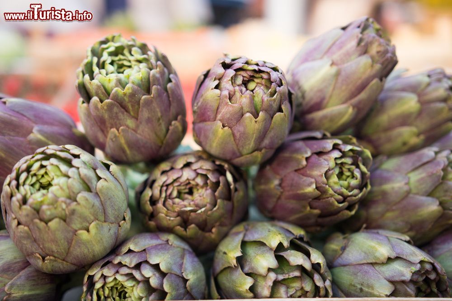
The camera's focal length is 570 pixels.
Relative to the camera, pixel <344, 245> sits at a depth of 43.6 cm.
Measured from the camera, the artichoke located at <130, 100> is 41.1 cm away.
Taking depth into account, the artichoke located at <130, 100> and pixel <346, 182> are 17.0 cm apart.
The distance from the camera to pixel <91, 84> is 40.8 cm.
The distance between the lens and pixel <346, 182> is 42.4 cm.
The distance between the lens and pixel <250, 229> is 43.0 cm.
